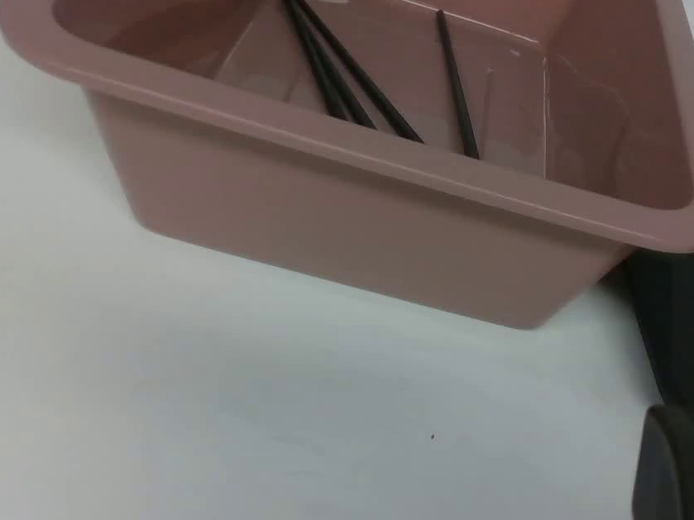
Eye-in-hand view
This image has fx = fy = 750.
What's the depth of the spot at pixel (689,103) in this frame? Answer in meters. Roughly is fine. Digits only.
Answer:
0.26
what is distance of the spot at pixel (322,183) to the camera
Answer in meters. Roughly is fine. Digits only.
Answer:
0.23
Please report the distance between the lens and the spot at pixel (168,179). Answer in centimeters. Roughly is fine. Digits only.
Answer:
25
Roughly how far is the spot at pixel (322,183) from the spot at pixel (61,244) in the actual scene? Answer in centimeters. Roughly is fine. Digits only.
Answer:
10
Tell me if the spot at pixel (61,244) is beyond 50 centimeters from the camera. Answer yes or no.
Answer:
No
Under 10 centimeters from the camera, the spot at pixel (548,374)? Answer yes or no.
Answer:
No
